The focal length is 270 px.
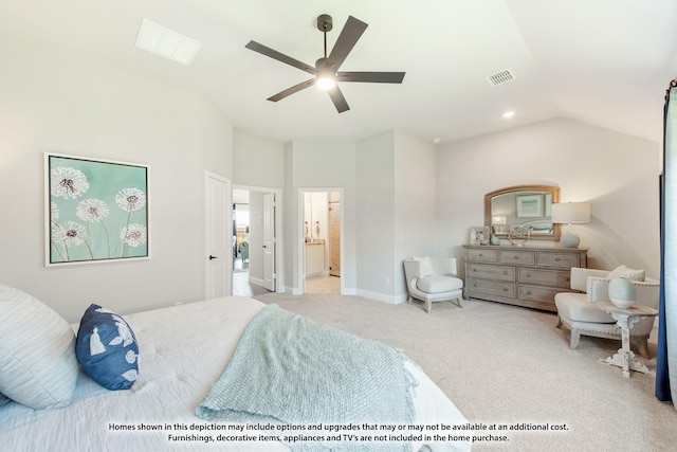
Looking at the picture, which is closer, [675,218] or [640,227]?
[675,218]

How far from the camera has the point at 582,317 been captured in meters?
2.72

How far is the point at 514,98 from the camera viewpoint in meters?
3.47

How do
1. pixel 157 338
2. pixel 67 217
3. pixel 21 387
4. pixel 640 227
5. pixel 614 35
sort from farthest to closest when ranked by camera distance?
1. pixel 640 227
2. pixel 67 217
3. pixel 614 35
4. pixel 157 338
5. pixel 21 387

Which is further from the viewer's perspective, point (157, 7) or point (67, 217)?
point (67, 217)

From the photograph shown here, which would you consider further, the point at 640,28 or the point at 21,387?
the point at 640,28

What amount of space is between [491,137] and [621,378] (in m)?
3.85

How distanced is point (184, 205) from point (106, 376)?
2390 mm

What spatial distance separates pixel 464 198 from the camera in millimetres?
5133

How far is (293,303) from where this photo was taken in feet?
15.1

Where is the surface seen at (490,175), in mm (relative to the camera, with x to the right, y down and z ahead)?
(2698, -902, 4852)

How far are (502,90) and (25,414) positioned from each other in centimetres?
440

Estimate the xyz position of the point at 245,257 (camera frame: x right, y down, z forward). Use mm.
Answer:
(-3335, 1144, 9836)

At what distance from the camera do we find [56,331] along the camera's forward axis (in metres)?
1.15

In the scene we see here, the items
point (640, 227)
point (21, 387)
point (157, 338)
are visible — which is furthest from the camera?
point (640, 227)

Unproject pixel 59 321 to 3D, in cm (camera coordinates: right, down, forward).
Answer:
(-127, 43, 124)

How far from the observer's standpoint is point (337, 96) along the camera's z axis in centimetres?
246

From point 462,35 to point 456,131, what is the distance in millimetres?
2622

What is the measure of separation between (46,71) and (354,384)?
138 inches

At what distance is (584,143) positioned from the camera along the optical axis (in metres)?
3.97

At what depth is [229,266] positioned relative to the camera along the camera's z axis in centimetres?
411

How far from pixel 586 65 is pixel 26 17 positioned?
4.55m

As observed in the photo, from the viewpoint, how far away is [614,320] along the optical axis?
2.62 m
